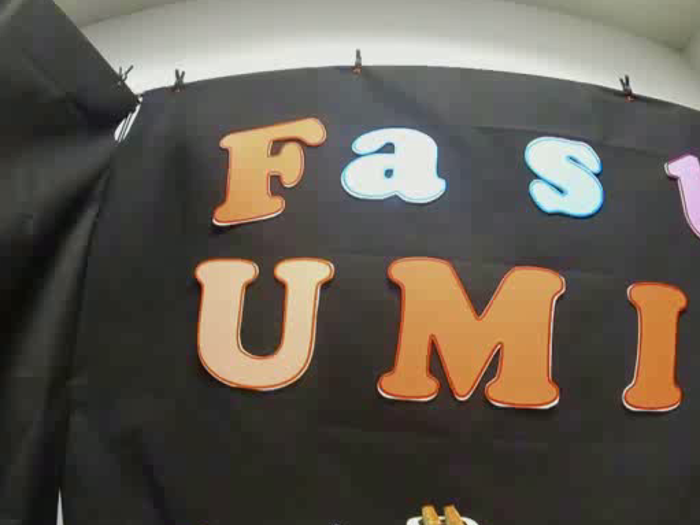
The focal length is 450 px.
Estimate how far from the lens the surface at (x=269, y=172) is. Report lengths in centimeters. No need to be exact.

Approximately 103 centimeters.

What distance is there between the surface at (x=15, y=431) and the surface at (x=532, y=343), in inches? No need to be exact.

Around 42 inches, point to point.

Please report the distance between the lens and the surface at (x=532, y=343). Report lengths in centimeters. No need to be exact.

It's 78 centimeters away.

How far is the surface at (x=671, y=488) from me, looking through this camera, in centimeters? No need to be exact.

The camera is 64 centimeters from the surface at (x=671, y=488).

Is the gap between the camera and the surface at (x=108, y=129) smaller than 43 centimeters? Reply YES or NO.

NO.

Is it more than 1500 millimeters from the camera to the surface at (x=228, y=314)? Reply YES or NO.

NO.

